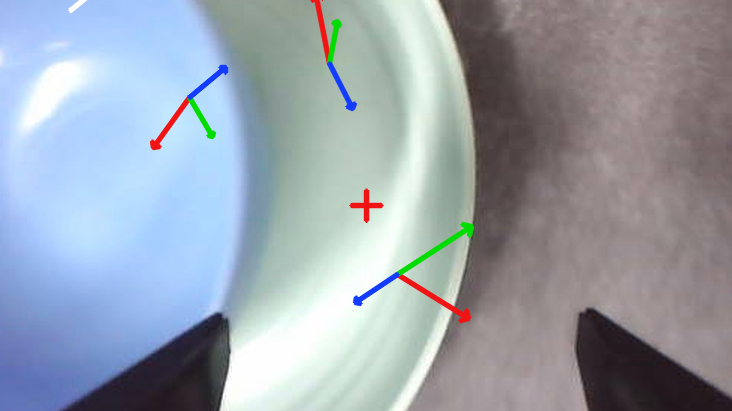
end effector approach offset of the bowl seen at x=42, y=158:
98 millimeters
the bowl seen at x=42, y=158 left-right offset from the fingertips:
left by 114 millimeters
